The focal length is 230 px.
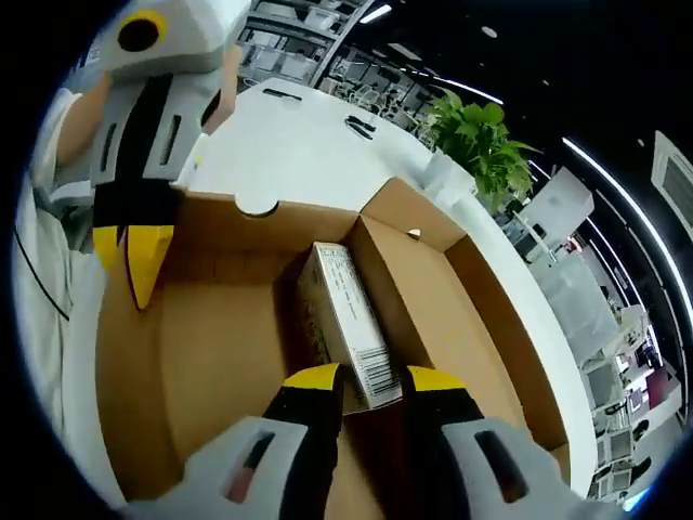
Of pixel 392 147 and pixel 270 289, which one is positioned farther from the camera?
pixel 392 147

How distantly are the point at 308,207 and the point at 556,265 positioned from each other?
3.321 metres

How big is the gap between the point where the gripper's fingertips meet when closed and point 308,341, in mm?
60

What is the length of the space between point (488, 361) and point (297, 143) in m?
0.490

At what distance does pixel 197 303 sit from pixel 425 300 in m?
0.172

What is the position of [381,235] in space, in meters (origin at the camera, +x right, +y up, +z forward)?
(0.012, 0.021, 0.169)

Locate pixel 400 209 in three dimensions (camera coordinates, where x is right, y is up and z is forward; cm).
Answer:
(2.9, 4.6, 18.5)

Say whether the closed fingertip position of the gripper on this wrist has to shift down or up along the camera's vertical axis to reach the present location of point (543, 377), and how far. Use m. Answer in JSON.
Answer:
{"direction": "down", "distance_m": 0.056}

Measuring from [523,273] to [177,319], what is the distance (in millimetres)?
942

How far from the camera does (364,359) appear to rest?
0.117 metres

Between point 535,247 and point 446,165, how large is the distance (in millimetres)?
4083

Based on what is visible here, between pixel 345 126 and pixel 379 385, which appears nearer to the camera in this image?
pixel 379 385

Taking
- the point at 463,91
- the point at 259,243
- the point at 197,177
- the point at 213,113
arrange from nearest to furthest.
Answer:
the point at 213,113
the point at 259,243
the point at 197,177
the point at 463,91

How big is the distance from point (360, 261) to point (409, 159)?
31.35 inches

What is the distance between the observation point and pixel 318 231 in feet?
0.524

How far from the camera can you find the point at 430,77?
13.615ft

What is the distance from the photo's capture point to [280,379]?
14.2 centimetres

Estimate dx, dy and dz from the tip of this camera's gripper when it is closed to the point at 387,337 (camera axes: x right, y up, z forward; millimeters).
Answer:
(2, 11, 5)

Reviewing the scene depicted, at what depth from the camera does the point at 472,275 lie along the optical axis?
240mm

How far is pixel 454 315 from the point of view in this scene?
0.170 meters

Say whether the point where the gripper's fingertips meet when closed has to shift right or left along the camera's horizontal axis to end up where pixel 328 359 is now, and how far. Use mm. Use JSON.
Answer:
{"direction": "left", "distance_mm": 34}

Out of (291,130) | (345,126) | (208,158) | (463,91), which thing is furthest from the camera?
(463,91)

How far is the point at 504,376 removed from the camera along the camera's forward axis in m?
0.168

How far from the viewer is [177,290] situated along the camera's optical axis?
134 millimetres

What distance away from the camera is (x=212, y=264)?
0.472 feet

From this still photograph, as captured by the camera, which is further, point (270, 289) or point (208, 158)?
point (208, 158)

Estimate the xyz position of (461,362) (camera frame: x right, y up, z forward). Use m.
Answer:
(0.064, -0.065, 0.131)
